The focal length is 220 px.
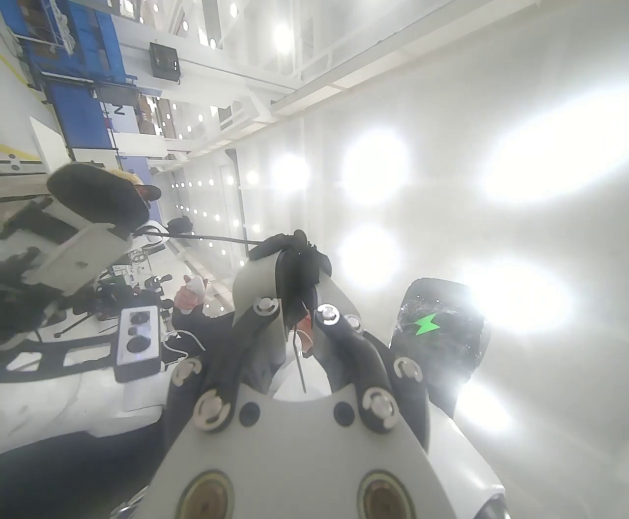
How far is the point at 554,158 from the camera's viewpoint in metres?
2.78

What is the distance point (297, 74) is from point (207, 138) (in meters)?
2.77

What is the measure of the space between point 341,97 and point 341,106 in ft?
0.59

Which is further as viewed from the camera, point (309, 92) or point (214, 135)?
point (214, 135)

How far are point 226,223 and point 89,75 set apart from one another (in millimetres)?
3796

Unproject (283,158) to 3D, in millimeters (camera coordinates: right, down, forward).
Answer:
(-468, -2431, 5347)

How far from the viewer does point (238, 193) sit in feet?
20.94

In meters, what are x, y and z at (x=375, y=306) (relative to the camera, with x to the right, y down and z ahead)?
(1.475, 0.985, 4.400)

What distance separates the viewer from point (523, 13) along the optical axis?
279.6cm

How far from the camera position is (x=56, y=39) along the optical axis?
10.947ft

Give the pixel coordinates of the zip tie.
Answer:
(212, 238)

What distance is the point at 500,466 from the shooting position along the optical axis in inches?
140.20

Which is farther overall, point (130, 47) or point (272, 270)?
point (130, 47)

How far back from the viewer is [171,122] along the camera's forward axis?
556.7cm

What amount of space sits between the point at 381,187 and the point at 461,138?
1.29 metres

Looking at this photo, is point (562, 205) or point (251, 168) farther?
point (251, 168)

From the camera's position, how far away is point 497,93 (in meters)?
3.02

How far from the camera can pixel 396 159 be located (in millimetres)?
3875
